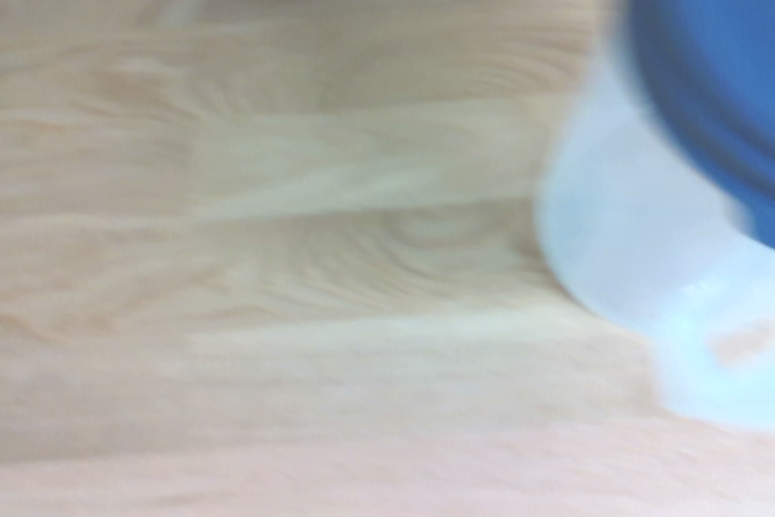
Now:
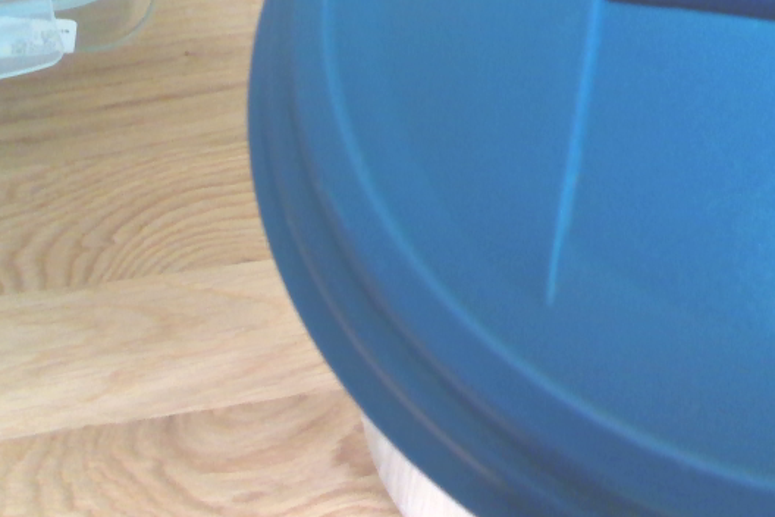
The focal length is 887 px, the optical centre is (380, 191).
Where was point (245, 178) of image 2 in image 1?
[444, 35]
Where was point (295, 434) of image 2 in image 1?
[480, 228]
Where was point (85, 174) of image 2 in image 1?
[322, 26]
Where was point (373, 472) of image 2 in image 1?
[537, 255]
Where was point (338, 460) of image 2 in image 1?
[510, 247]
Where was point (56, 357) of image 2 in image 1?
[306, 161]
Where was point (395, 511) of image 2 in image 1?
[552, 287]
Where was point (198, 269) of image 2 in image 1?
[408, 104]
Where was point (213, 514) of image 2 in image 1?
[420, 278]
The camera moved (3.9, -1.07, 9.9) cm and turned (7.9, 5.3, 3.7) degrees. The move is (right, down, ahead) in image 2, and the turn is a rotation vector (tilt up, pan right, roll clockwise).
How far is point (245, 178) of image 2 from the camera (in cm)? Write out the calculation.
Match in image 1: (444, 35)
Lens distortion: small
With the camera's turn undone = (444, 35) rotated by (-7.9, -5.3, -3.7) degrees = (355, 158)
Shift in x = 355 - 245 = 110 px
Pixels from centre = 355 - 380 = -25 px
Depth = (focal length * move right - pixels from centre * move ahead) / shift = (887 * 3.9 - (-25) * 9.9) / 110 = (3459.3 - (-247.5)) / 110 = 3706.8 / 110 = 33.7 cm
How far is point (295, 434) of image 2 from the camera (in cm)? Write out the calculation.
Match in image 1: (480, 228)
Lens distortion: small
With the camera's turn undone = (480, 228) rotated by (-7.9, -5.3, -3.7) degrees = (405, 347)
Shift in x = 405 - 295 = 110 px
Pixels from centre = 405 - 380 = 25 px
Depth = (focal length * move right - pixels from centre * move ahead) / shift = (887 * 3.9 - 25 * 9.9) / 110 = (3459.3 - 247.5) / 110 = 3211.8 / 110 = 29.2 cm
